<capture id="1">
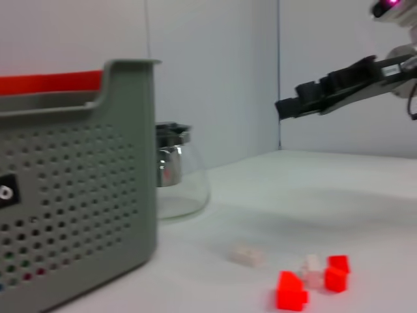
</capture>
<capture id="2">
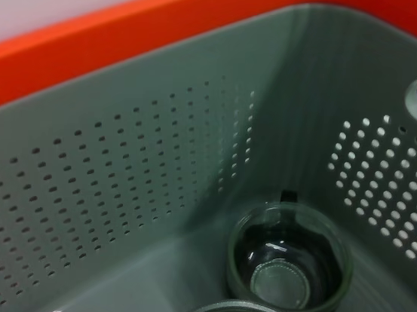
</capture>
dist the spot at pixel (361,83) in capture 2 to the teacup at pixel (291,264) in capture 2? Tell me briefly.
My estimate is 0.143 m.
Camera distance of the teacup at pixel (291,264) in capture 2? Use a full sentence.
The camera is 0.336 m from the teacup at pixel (291,264) in capture 2.
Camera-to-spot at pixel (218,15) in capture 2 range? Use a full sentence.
The camera is 0.227 m from the spot at pixel (218,15) in capture 2.
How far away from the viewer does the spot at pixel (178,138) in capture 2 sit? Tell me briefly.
I'd estimate 0.276 m.
